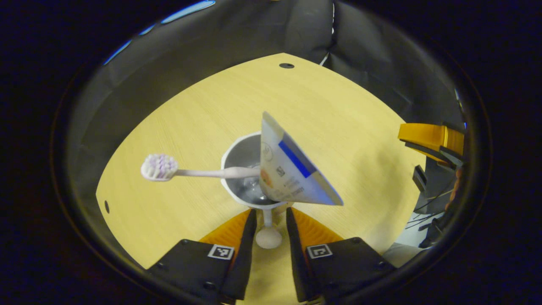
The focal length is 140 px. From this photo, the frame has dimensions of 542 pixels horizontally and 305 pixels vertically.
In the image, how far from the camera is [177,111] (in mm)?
287

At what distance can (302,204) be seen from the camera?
0.20 m

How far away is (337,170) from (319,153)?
0.05 metres

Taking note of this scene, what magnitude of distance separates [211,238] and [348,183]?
23.2cm

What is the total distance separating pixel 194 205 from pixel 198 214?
20 mm

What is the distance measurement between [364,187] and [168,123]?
0.48 metres

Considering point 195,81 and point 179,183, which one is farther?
point 195,81

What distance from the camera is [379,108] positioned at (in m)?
0.31

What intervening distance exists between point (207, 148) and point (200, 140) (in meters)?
0.03

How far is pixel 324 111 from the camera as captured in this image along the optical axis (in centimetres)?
28.6

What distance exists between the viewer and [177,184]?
0.20 metres

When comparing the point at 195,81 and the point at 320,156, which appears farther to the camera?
the point at 195,81

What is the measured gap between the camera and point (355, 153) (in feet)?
0.78

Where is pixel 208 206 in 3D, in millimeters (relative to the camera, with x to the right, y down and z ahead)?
(-101, 97, 187)

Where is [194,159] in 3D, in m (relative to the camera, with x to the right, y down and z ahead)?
(-0.146, 0.013, 0.226)

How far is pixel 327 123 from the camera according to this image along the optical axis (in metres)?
0.27

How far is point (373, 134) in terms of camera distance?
0.26 metres

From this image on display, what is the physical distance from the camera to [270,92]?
311mm

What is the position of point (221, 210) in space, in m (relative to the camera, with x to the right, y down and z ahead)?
(-0.078, 0.102, 0.185)

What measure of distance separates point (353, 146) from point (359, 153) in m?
0.02
